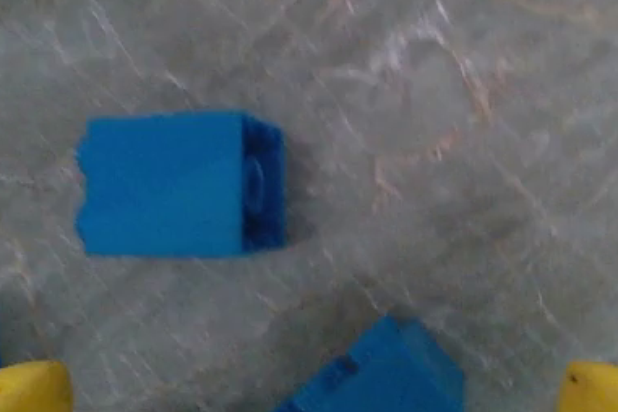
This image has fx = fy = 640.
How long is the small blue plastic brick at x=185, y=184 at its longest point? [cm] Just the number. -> 4.8
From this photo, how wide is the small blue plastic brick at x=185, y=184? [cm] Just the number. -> 3.1
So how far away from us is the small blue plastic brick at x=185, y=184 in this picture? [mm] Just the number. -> 138
